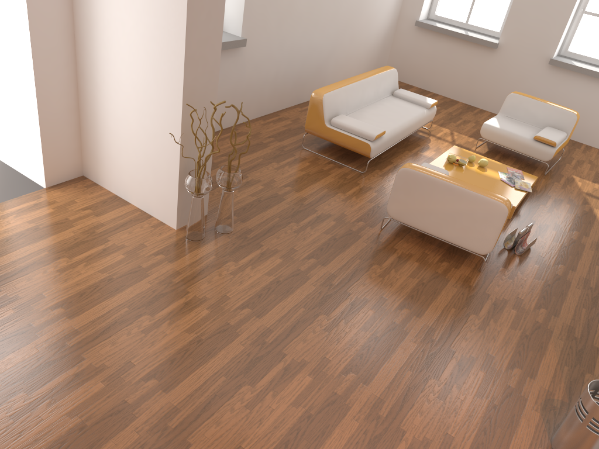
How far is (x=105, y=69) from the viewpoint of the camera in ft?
12.5

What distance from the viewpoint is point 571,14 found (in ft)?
23.4

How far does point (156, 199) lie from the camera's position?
13.2 ft

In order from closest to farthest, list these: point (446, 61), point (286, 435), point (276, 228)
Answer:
point (286, 435) → point (276, 228) → point (446, 61)

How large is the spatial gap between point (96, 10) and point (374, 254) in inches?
108

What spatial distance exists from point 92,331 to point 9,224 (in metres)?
1.30

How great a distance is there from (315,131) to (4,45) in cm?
294

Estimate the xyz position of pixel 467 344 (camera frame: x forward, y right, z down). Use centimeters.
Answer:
(347, 112, 80)

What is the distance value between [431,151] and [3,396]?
203 inches

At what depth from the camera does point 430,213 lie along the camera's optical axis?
13.8 feet

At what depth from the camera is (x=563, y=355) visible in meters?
3.53

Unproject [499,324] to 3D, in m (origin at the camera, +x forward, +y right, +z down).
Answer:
(3.70, 1.43, 0.72)

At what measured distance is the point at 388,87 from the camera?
21.9 feet

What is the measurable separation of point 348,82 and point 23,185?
139 inches

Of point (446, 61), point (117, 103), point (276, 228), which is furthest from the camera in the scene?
point (446, 61)

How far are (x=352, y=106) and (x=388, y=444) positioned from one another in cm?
407

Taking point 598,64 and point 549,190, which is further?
point 598,64

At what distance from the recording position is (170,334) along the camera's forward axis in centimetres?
310

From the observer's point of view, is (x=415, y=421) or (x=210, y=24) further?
(x=210, y=24)

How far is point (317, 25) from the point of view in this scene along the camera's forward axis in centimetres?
654

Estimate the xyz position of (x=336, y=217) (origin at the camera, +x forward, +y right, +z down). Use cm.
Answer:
(460, 32, -6)

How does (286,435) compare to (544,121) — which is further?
(544,121)

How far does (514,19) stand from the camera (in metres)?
7.50
